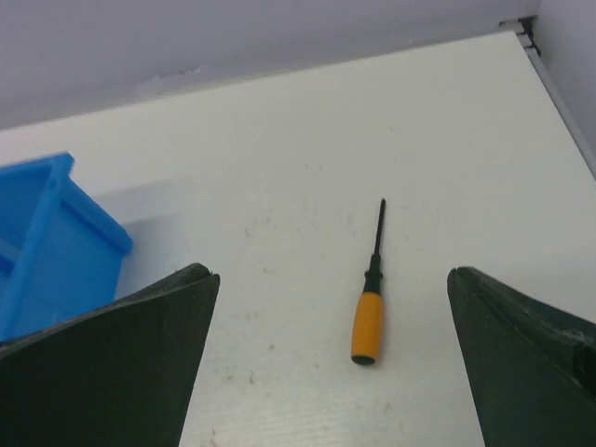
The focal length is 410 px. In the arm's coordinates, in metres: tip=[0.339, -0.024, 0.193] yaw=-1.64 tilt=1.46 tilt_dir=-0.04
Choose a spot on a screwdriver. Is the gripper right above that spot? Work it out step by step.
Screwdriver: pixel (367, 325)
Where the gripper would land: (378, 386)
Offset right in the image ≈ -0.005 m
Offset up in the image ≈ 0.040 m
Image right, in the arm's axes = (cos(yaw), sin(yaw)) = (cos(-1.64), sin(-1.64)) = (-0.069, -0.998)
Image up, in the arm's axes = (-sin(yaw), cos(yaw)) = (0.998, -0.069)
Move = offset right × image right + offset up × image up = -0.005 × (-0.069, -0.998) + 0.040 × (0.998, -0.069) = (0.040, 0.002) m
Goal = tip + move = (0.339, -0.024) + (0.040, 0.002) = (0.379, -0.022) m
Length of the move = √(0.040² + 0.002²) = 0.040 m
Lined up (within 0.02 m)? 0.040 ≥ 0.02, so no
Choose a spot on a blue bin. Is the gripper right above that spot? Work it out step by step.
Blue bin: pixel (38, 247)
Where the gripper would land: (378, 386)
Offset right in the image ≈ -0.241 m
Offset up in the image ≈ 0.083 m
Image right, in the arm's axes = (cos(yaw), sin(yaw)) = (cos(-1.64), sin(-1.64)) = (-0.069, -0.998)
Image up, in the arm's axes = (-sin(yaw), cos(yaw)) = (0.998, -0.069)
Move = offset right × image right + offset up × image up = -0.241 × (-0.069, -0.998) + 0.083 × (0.998, -0.069) = (0.099, 0.235) m
Goal = tip + move = (0.339, -0.024) + (0.099, 0.235) = (0.438, 0.211) m
Length of the move = √(0.099² + 0.235²) = 0.255 m
Lined up (within 0.02 m)? 0.255 ≥ 0.02, so no
